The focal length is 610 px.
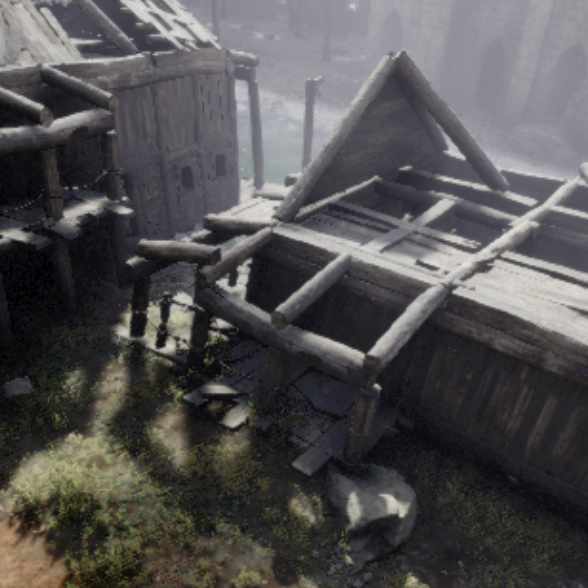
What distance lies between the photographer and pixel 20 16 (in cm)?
1967

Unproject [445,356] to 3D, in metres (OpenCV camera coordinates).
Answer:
(3.14, 1.39, 12.92)

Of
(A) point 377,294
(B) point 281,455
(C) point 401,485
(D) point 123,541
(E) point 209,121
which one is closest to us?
(D) point 123,541

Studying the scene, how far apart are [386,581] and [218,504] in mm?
3594

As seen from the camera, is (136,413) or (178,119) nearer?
(136,413)

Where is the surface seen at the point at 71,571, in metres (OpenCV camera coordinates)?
(-3.82, 4.75, 9.57)

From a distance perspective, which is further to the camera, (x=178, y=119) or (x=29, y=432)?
(x=178, y=119)

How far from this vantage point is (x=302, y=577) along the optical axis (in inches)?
400

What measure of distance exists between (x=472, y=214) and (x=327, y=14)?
37.1 m

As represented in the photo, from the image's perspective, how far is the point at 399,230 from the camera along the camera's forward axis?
609 inches

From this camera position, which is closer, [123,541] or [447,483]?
[123,541]

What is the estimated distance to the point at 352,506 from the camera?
11.1 metres

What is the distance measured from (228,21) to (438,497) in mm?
60421

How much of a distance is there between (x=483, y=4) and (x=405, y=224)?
1220 inches

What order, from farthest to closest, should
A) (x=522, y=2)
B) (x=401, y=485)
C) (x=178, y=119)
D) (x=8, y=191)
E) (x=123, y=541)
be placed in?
(x=522, y=2) → (x=178, y=119) → (x=8, y=191) → (x=401, y=485) → (x=123, y=541)

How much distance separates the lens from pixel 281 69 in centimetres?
5016

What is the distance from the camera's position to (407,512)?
35.8 feet

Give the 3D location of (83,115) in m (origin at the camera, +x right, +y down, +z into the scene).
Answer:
(-5.47, -4.40, 16.57)

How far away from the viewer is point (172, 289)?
20651 mm

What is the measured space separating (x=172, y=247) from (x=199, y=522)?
6.32 meters

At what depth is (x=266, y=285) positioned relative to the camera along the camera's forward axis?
15.5m

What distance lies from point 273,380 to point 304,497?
263 cm

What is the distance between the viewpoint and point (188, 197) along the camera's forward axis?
24.7m
